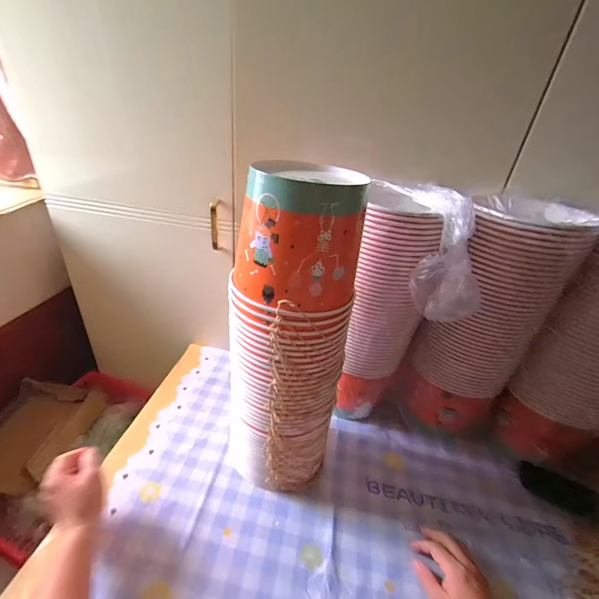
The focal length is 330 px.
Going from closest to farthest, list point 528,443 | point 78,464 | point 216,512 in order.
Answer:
1. point 78,464
2. point 216,512
3. point 528,443

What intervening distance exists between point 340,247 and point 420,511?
19.00 inches

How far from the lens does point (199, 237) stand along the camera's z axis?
0.877 metres

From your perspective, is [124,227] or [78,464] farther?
[124,227]

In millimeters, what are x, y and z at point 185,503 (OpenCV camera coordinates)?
(-184, 327, 487)

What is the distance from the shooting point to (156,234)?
2.871ft

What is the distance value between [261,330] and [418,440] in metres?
0.484

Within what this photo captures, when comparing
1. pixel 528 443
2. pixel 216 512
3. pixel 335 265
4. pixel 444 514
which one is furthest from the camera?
pixel 528 443

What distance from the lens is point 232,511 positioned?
48.4cm

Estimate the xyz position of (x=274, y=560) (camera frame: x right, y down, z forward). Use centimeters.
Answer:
(-3.6, 37.2, 43.5)

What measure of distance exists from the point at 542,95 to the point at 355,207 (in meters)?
0.375

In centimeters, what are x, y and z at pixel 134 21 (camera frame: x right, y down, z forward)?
(-29.0, -47.8, 59.7)

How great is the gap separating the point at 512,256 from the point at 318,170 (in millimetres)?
325

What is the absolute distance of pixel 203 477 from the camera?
526mm

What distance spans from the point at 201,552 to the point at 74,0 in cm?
91.9

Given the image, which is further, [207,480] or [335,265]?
[207,480]

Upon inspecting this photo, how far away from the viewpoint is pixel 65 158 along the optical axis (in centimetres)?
71.7

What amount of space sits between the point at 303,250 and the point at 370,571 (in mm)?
457

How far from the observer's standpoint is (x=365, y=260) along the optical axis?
0.511 m

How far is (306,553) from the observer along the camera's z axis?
1.484ft

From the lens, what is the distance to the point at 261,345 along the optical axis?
39.9 centimetres

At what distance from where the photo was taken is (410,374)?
66.6cm

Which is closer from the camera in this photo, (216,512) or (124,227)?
(216,512)
